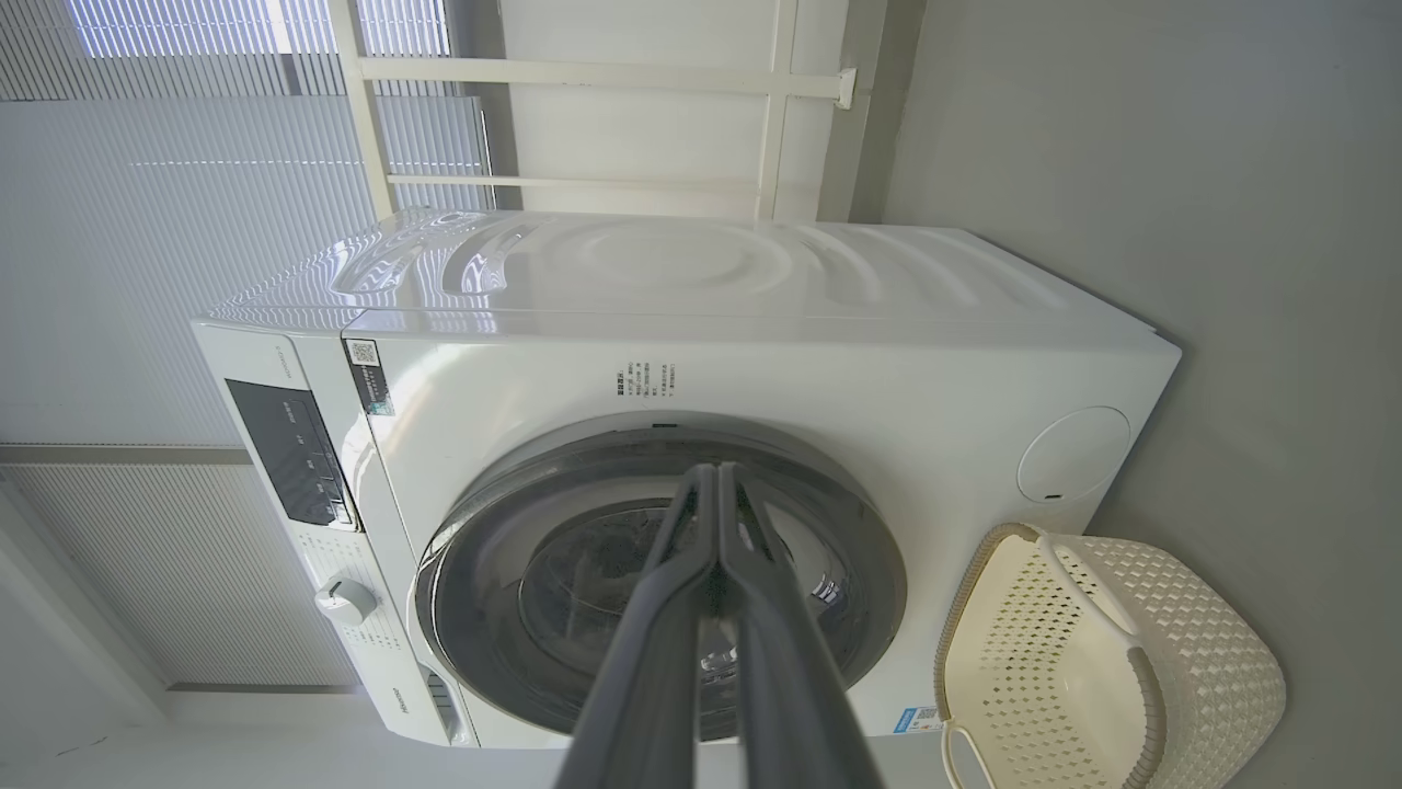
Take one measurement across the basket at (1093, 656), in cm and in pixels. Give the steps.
Real size ≈ 29.9 cm
Endpoints: (937, 656), (1272, 656)
Size in pixels = 1272 - 937 = 335 px
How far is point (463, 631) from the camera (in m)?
0.488
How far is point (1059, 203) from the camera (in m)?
0.610
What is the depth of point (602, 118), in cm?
107.5
